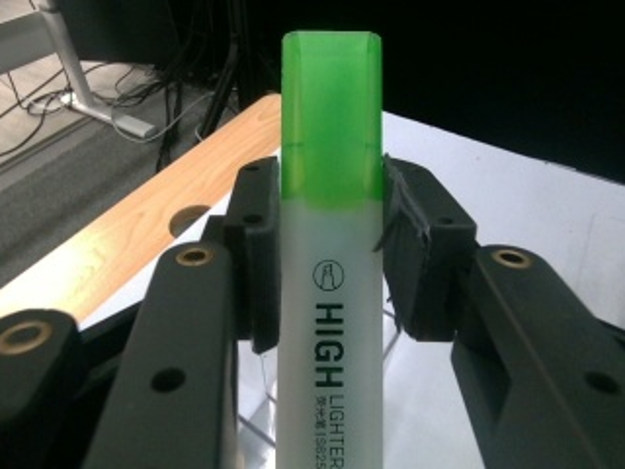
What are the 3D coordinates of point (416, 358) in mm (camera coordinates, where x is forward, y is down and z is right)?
(288, 84, 70)

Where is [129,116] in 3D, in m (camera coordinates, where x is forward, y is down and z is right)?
(1.644, -0.465, -0.719)

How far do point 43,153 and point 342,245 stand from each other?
5.641 ft

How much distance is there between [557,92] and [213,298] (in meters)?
1.017

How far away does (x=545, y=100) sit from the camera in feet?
2.968

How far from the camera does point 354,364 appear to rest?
0.319 feet

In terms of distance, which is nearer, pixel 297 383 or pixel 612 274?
pixel 297 383

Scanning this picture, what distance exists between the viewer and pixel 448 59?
0.964 m

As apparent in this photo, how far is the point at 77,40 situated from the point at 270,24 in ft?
3.241

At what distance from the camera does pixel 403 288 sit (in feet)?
0.309

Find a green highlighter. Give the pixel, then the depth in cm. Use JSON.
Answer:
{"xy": [331, 243], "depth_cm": 9.9}

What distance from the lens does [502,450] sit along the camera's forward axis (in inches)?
2.59

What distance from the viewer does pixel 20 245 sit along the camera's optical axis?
1183 millimetres

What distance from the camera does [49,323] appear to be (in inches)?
2.47

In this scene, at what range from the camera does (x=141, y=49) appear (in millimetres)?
1695

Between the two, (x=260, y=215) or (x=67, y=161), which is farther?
(x=67, y=161)

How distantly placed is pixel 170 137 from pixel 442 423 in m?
1.507

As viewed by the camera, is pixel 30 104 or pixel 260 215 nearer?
pixel 260 215
